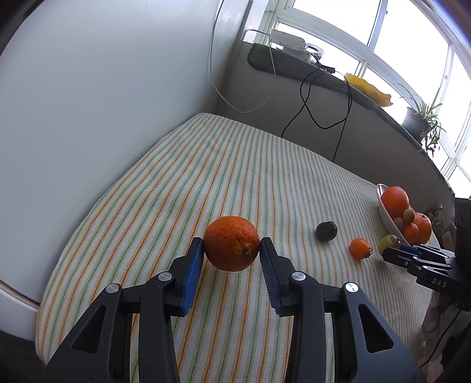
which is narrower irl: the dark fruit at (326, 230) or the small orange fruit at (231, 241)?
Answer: the dark fruit
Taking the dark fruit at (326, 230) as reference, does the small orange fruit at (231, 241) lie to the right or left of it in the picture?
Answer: left
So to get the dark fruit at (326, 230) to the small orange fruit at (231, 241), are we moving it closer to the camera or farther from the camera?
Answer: closer
